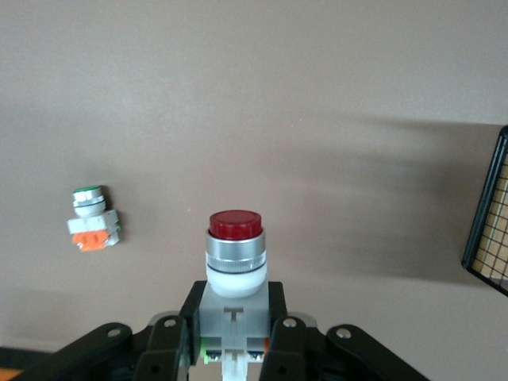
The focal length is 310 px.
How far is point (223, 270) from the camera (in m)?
0.133
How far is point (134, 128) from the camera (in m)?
0.314
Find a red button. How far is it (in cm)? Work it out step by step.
Position in the image: (232, 225)
Edges: (209, 225), (260, 225)
Apparent span = 260 - 209 = 51 px
Physical span: about 2.2 cm
Depth = focal length * physical span / apparent span = 310 * 2.2 / 51 = 13.4 cm
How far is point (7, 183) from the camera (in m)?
0.326
